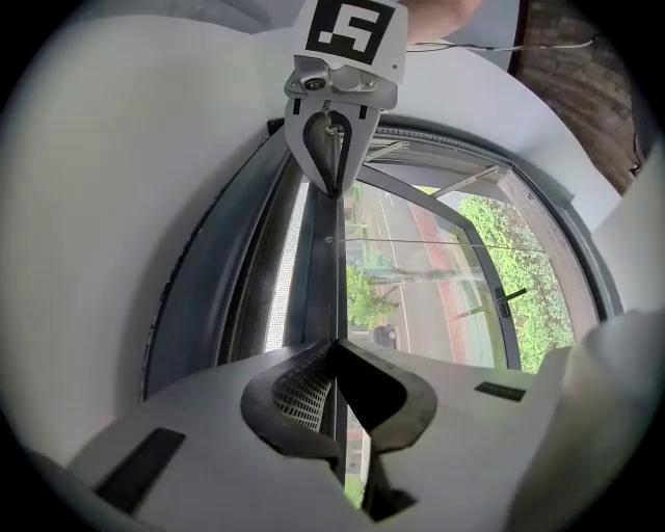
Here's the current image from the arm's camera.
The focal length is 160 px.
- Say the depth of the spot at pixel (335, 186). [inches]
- About 6.6 inches
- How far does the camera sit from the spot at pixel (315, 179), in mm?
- About 161 millimetres
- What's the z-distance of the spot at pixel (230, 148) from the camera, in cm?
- About 19.3 centimetres
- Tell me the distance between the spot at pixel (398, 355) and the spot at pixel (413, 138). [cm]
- About 53.2 centimetres
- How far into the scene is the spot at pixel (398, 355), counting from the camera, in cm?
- About 7.4 centimetres
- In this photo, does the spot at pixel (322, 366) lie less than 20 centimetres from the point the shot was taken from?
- Yes
